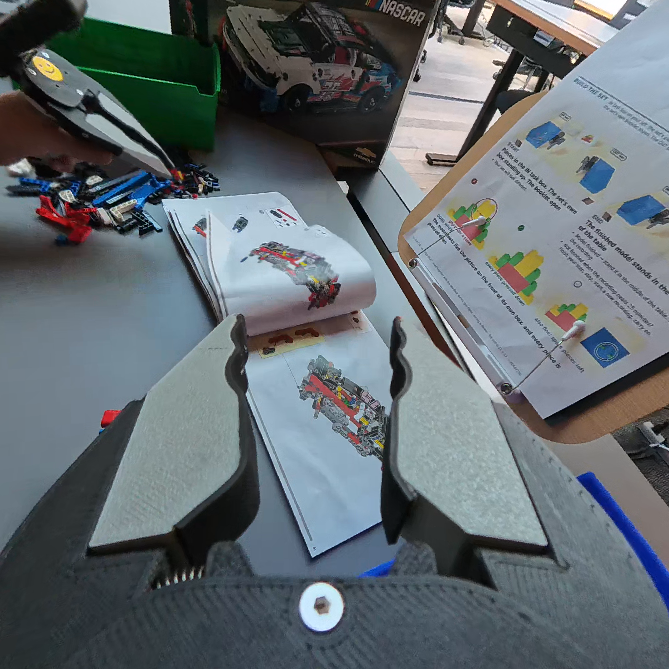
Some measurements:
Out of the spot at pixel <455, 505> and the spot at pixel <298, 16>, closest to the camera is the spot at pixel <455, 505>.
Measured from the camera, the spot at pixel <125, 193> is 53.3 centimeters away.
The 3D distance between the spot at pixel <125, 193> and the spot at pixel <426, 58> comes to 467.4 centimeters.
From the viewpoint of this photo, the spot at pixel <394, 444> is 7.9 centimeters away.
When the spot at pixel <361, 433> and the spot at pixel <426, 58> are compared by distance to the camera, the closer is the spot at pixel <361, 433>.
